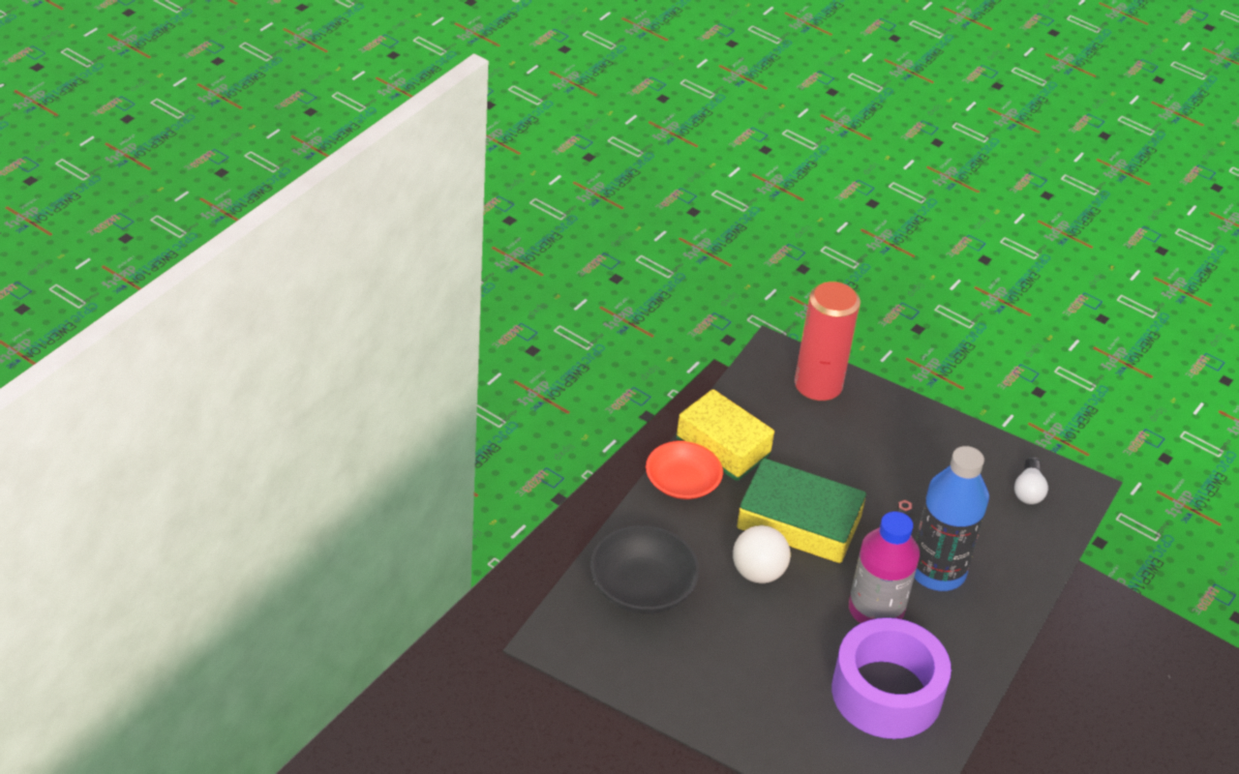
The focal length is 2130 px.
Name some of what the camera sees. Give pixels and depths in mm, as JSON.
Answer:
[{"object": "bowl", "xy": [684, 469], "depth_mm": 2228}, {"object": "bulb", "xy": [1031, 483], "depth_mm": 2211}]

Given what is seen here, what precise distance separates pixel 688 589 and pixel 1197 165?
215.3cm

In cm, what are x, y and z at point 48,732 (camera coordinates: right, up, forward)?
(-59.9, -36.3, 223.4)

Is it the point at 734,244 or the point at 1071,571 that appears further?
the point at 734,244

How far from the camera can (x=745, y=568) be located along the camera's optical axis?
82.73 inches

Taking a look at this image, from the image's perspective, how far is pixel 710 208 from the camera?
146.43 inches

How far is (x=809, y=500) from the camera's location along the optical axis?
2.166m

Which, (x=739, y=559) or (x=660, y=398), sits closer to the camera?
(x=739, y=559)

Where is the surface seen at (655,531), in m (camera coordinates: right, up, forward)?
(0.036, -0.145, 2.131)

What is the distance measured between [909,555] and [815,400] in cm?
31.8

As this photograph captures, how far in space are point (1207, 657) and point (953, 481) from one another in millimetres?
319

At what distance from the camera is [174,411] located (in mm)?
2145

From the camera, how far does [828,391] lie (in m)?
2.306

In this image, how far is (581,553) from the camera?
214.2 centimetres

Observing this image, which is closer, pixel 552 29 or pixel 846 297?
pixel 846 297

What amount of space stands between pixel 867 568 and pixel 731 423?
0.257 meters

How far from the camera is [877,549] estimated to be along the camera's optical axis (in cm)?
203.9

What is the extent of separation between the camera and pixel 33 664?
214.9 cm
